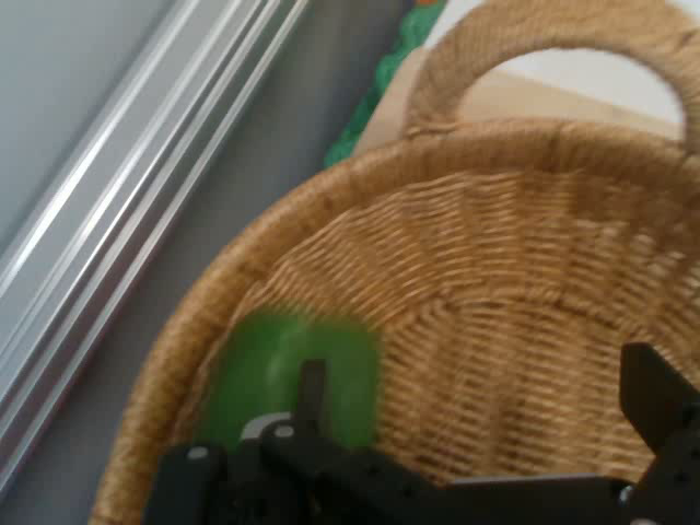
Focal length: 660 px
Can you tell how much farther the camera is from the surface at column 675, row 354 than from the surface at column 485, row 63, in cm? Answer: It's 5.1 cm deeper.
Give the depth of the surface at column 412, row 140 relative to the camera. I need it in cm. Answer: The depth is 23.9 cm.
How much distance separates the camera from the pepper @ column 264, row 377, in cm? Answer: Depth: 23.4 cm.
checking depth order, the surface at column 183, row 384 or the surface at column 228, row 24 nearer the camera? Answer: The surface at column 183, row 384, I think.
